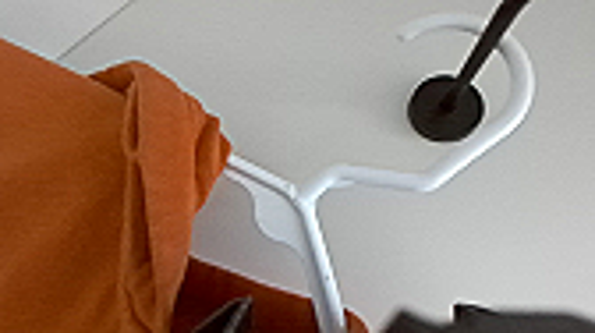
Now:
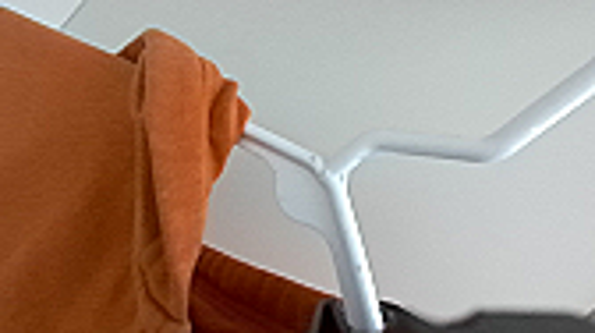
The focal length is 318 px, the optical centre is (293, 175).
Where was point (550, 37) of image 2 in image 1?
[577, 204]
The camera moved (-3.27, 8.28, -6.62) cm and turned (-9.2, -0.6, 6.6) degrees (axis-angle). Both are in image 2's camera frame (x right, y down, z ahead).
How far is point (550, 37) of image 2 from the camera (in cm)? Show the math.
Match in image 1: (577, 204)
Lens distortion: small
Without the rotation = (577, 204) rotated by (9.2, 0.6, -6.6) degrees = (583, 119)
Parallax in y = 119 - 37 = 82 px
Pixels from centre = 119 - 175 = -56 px
Depth = (focal length * move down - pixels from centre * move ahead) / parallax = (318 * 8.28 - (-56) * (-6.62)) / 82 = (2633.04 - 370.72) / 82 = 2262.32 / 82 = 27.6 cm
